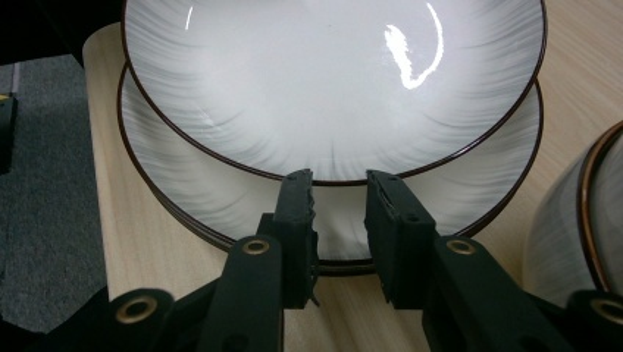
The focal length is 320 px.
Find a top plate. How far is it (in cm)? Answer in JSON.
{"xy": [340, 88], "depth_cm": 16.4}
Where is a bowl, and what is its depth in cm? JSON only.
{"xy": [573, 239], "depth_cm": 7.8}
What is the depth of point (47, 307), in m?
0.706
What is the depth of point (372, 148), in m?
0.140
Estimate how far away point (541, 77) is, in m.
0.197
